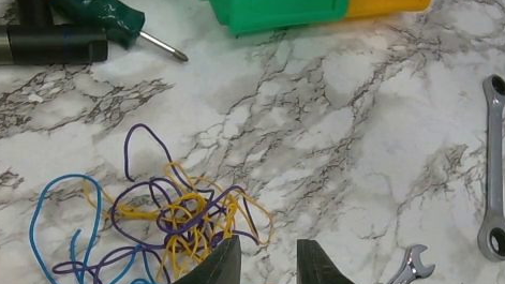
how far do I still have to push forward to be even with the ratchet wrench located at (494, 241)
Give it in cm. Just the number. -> 14.8
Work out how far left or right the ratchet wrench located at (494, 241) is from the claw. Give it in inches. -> 8.2 to the right
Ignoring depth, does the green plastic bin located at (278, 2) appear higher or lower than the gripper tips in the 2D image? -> higher
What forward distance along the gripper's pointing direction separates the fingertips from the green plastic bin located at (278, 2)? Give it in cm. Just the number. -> 25.3
